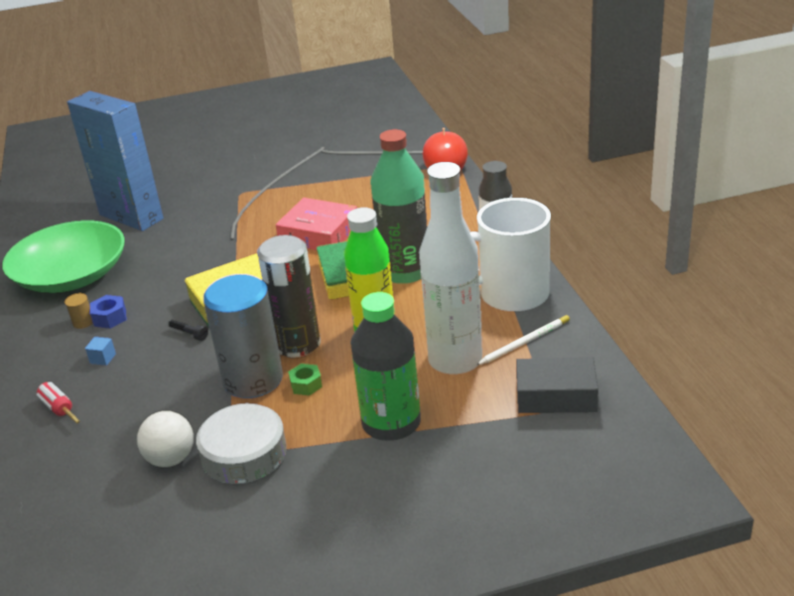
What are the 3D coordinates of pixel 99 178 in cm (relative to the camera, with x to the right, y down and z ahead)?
(-41.4, -16.6, 138.5)

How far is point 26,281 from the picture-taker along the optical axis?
4.204 feet

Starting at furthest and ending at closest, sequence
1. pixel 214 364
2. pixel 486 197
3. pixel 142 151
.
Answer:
pixel 142 151 > pixel 486 197 > pixel 214 364

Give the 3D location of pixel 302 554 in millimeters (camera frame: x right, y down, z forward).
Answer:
(-84, 228, 885)

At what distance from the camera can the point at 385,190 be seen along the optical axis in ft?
3.794

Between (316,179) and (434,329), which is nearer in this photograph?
(434,329)

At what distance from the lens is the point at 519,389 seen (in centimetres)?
99.7

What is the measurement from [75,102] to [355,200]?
0.399 metres

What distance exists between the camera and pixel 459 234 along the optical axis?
3.252 ft

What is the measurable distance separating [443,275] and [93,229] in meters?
0.578

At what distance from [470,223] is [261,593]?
24.86 inches

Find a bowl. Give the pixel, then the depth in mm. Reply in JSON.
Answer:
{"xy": [65, 256], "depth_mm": 1340}

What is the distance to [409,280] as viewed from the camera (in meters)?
1.224

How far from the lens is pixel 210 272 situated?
1.221 m

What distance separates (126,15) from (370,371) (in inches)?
176.36

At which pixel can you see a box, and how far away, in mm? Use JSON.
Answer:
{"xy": [556, 385], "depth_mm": 997}

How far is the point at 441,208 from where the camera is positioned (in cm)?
97.6

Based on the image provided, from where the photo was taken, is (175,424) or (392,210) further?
(392,210)

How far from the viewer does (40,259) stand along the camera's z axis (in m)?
1.328
